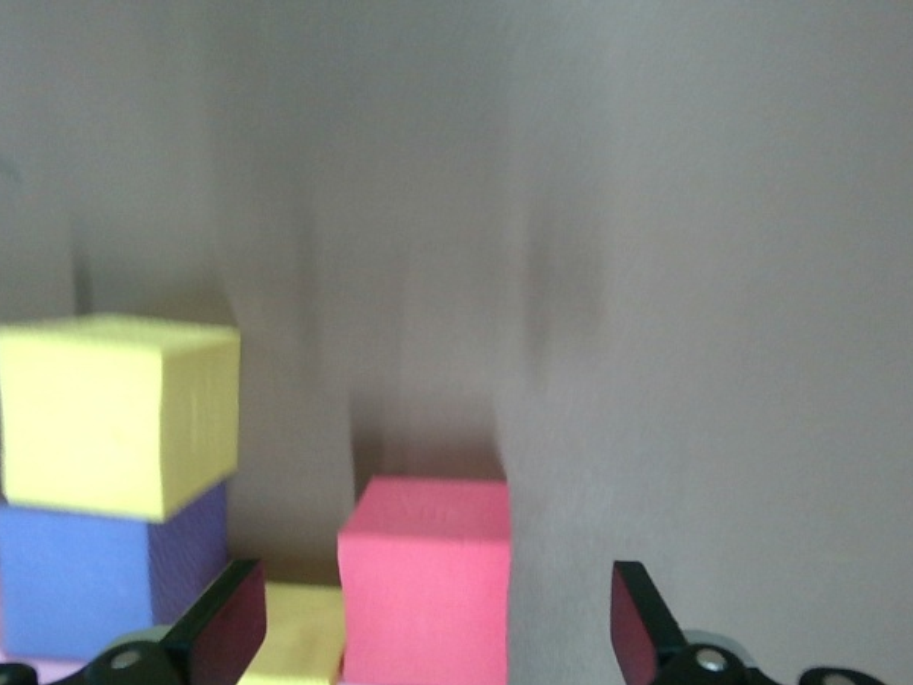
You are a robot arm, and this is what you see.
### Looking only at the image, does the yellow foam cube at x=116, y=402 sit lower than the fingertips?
No.

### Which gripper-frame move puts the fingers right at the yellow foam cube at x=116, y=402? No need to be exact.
4 inches left, 2 inches up, 2 inches forward.

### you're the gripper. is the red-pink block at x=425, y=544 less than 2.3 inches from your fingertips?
Yes.

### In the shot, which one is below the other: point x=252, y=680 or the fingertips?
Point x=252, y=680.

